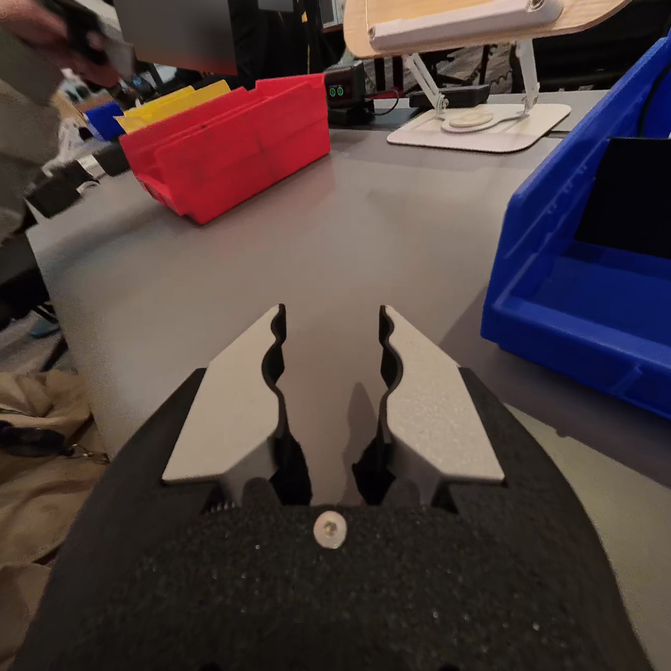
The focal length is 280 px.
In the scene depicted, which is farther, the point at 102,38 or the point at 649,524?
the point at 102,38

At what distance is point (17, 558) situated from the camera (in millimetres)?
185

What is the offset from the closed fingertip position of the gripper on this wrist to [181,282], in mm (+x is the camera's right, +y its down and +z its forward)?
(-180, -47, 178)

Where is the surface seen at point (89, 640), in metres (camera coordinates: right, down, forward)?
(-0.033, 0.042, 0.038)

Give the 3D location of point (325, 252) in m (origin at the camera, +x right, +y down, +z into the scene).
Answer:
(-0.011, -0.090, 0.307)

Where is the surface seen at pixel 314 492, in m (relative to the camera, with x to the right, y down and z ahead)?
(-0.012, 0.088, 0.158)

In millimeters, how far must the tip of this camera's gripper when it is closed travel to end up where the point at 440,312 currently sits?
108

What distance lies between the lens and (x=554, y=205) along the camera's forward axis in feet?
0.491

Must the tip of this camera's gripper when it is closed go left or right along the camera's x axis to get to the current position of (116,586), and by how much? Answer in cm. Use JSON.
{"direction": "left", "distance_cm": 3.3}

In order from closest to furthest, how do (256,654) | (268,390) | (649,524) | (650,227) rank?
1. (256,654)
2. (268,390)
3. (649,524)
4. (650,227)

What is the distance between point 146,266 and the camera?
0.377 metres

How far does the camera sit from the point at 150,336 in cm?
28.0

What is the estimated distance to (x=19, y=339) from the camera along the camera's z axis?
1.619 metres

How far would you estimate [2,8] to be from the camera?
0.293 meters

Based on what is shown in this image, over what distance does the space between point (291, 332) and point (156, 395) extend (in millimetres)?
120

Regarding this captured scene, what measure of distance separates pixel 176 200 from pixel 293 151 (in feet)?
0.656

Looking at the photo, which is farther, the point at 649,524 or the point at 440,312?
the point at 440,312

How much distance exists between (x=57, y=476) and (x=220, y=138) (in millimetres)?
407

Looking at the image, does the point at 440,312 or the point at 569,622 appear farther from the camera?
the point at 440,312

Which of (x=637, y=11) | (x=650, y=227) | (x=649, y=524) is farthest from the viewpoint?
(x=637, y=11)

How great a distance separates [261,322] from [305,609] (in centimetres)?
9.3

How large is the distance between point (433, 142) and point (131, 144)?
0.489 metres

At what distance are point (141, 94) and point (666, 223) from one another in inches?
57.78

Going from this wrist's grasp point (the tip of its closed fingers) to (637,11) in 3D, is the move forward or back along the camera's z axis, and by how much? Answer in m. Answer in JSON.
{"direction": "forward", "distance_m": 0.846}

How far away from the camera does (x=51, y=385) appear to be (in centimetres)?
28.3

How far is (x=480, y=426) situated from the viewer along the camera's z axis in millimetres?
73

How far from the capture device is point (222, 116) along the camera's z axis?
0.524m
